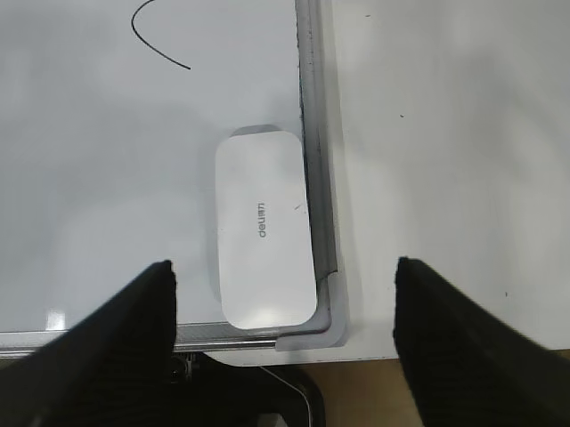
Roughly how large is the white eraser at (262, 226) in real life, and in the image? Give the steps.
Real size ≈ 12.9 cm
Endpoints: (253, 133), (272, 326)
Apparent size = √((272 - 253)² + (326 - 133)²) = 194 px
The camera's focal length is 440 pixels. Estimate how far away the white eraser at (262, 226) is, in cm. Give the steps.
Distance from the camera = focal length · real size / apparent size = 440 · 12.9 / 194 = 29.3 cm
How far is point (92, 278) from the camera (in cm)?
31.4
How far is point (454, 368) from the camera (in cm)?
8.5
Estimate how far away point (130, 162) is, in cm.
33.4
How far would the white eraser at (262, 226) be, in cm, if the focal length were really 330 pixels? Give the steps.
Distance from the camera = focal length · real size / apparent size = 330 · 12.9 / 194 = 21.9 cm
